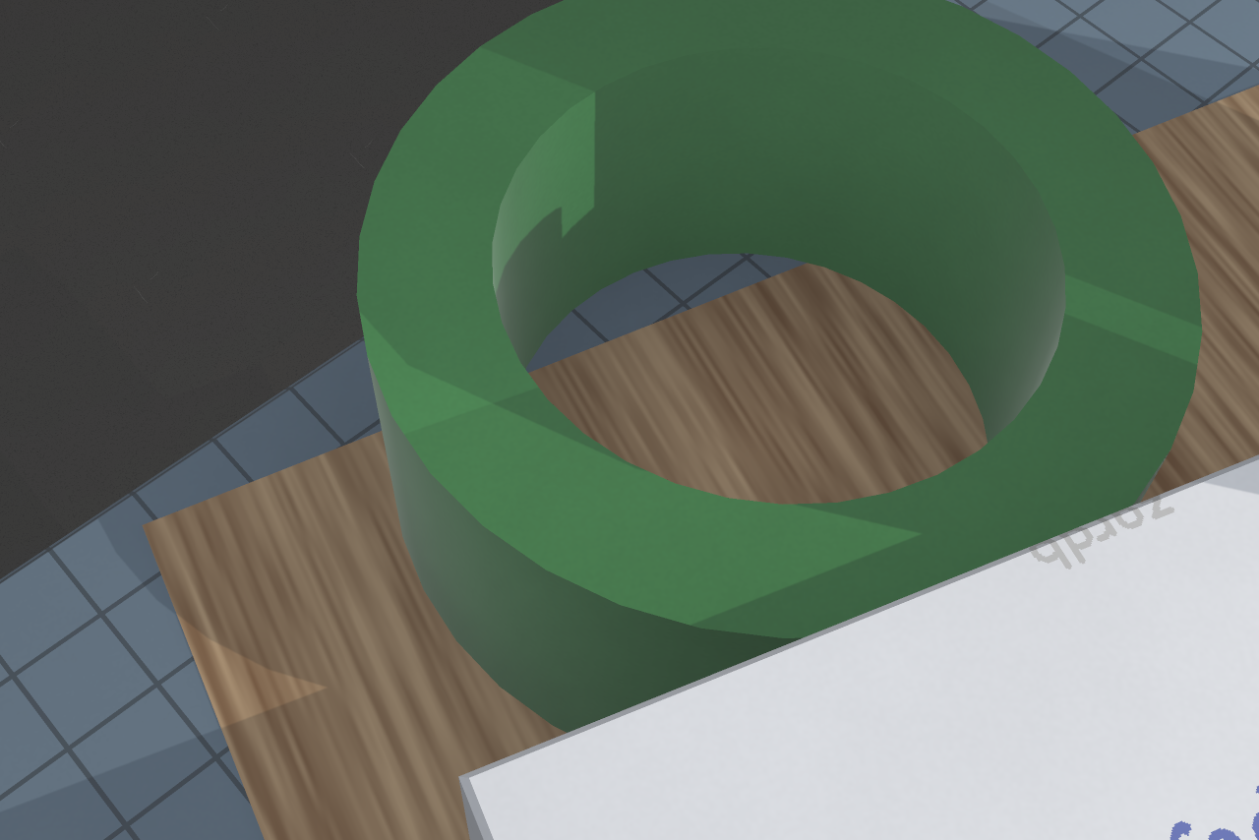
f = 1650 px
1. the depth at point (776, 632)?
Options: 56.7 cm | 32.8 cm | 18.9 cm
18.9 cm
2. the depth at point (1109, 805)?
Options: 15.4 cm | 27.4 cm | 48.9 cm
15.4 cm
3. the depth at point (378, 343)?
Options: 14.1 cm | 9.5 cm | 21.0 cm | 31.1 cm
21.0 cm
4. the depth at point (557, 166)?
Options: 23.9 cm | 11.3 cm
23.9 cm
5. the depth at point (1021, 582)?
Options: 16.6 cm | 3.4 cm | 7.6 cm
16.6 cm
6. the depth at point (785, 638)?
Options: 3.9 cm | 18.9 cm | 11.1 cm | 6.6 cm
18.9 cm
